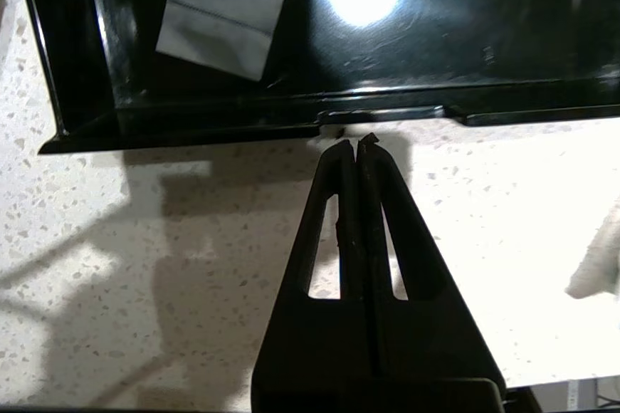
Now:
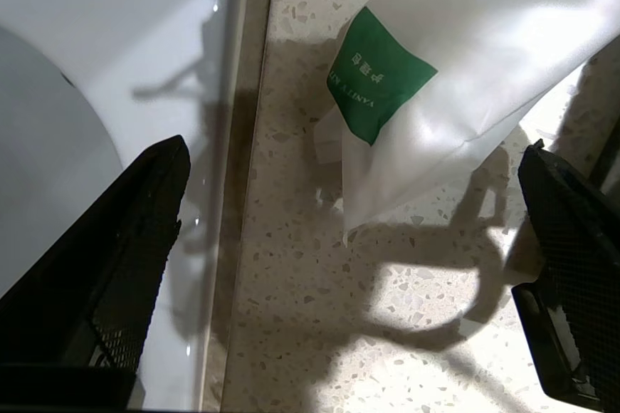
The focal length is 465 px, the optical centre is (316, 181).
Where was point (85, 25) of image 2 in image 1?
out of view
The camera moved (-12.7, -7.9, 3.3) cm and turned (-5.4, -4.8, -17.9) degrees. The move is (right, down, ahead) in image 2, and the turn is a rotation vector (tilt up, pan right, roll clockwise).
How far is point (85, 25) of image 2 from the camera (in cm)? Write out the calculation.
Same point in image 1: out of view, so can't triangulate
Estimated depth ≈ 38.5 cm
